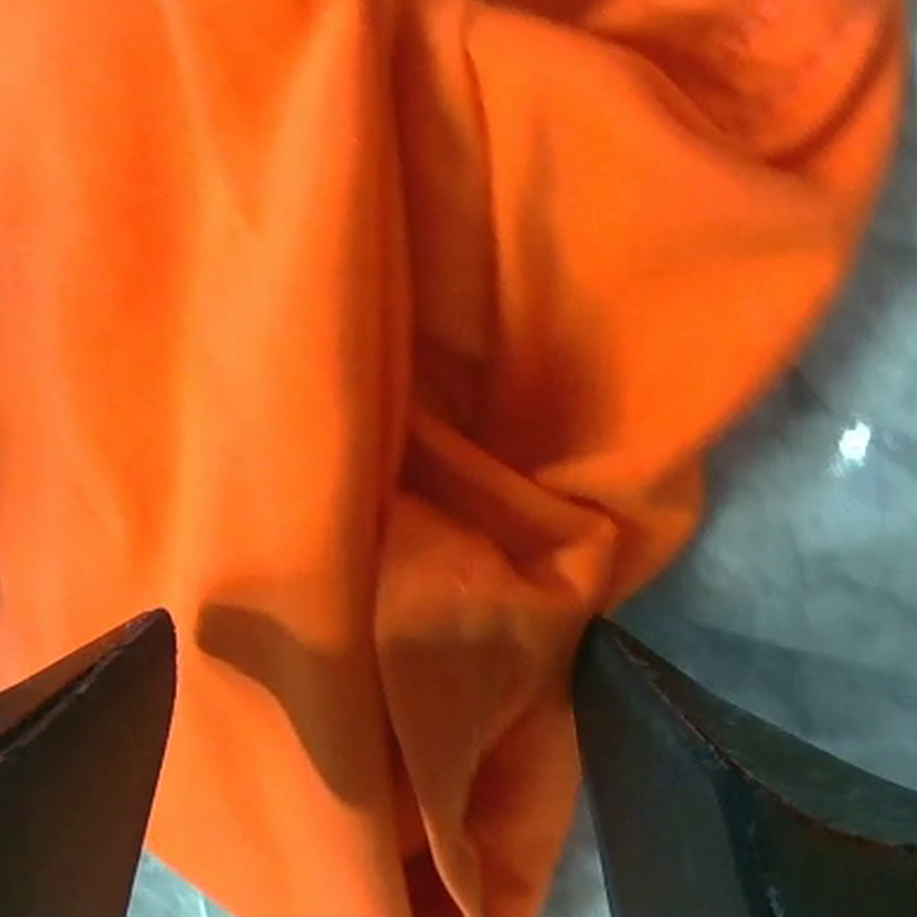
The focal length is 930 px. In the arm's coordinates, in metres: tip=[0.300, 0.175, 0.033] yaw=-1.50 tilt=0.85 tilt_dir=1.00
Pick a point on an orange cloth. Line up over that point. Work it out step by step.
Orange cloth: at (325, 302)
Where the gripper would land: (371, 634)
Offset right in the image ≈ 0.010 m (measured parallel to the ground, though from here the point appears left of the landing spot)
Offset up in the image ≈ 0.056 m
Image right, in the arm's axes = (cos(yaw), sin(yaw)) = (cos(-1.50), sin(-1.50)) = (0.071, -0.997)
Image up, in the arm's axes = (-sin(yaw), cos(yaw)) = (0.997, 0.071)
Move = offset right × image right + offset up × image up = 0.010 × (0.071, -0.997) + 0.056 × (0.997, 0.071) = (0.057, -0.006) m
Target = tip + move = (0.300, 0.175) + (0.057, -0.006) = (0.357, 0.169) m
Length of the move = √(0.057² + (-0.006)²) = 0.057 m
Lined up to begin with (within 0.02 m)? 0.057 ≥ 0.02, so no
